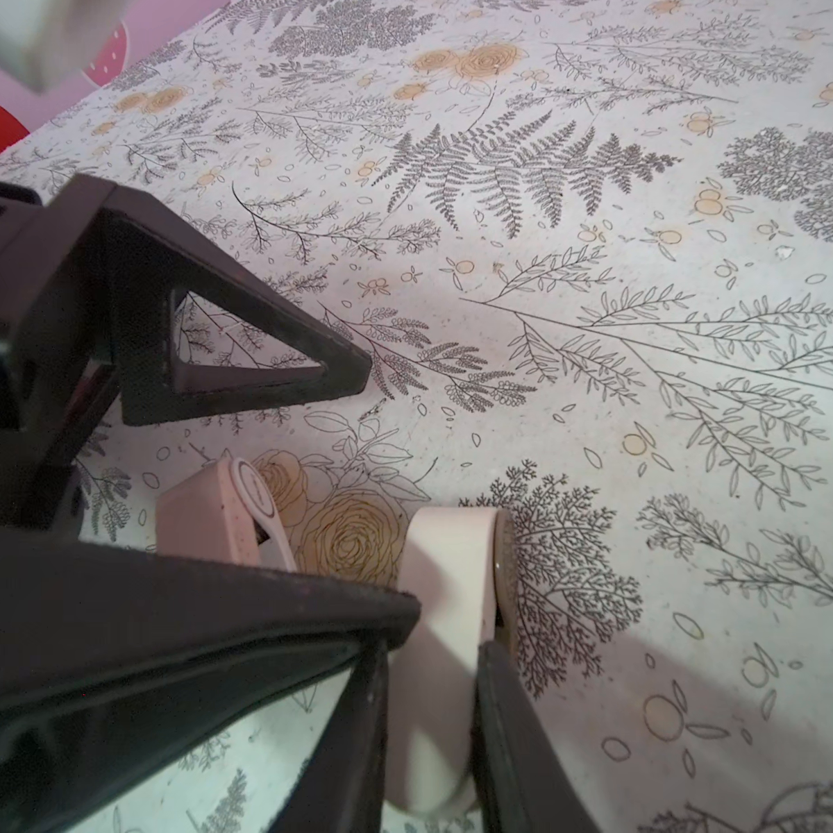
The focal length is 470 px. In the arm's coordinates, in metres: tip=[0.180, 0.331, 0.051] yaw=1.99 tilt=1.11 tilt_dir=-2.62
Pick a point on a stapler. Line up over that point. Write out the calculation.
Stapler: pixel (450, 568)
Going straight down, the gripper lands at: (429, 672)
Error right in the picture ≈ 0.005 m
Error up in the picture ≈ 0.021 m
Picture right, in the arm's axes = (cos(yaw), sin(yaw)) = (cos(1.99), sin(1.99)) = (-0.407, 0.913)
Picture up, in the arm's axes = (-sin(yaw), cos(yaw)) = (-0.913, -0.407)
Move = error right × picture right + error up × picture up = 0.005 × (-0.407, 0.913) + 0.021 × (-0.913, -0.407) = (-0.021, -0.004) m
Target = tip + move = (0.180, 0.331) + (-0.021, -0.004) = (0.159, 0.327) m
Length of the move = √((-0.021)² + (-0.004)²) = 0.021 m
Lined up before the move (within 0.02 m)? 0.021 ≥ 0.02, so no
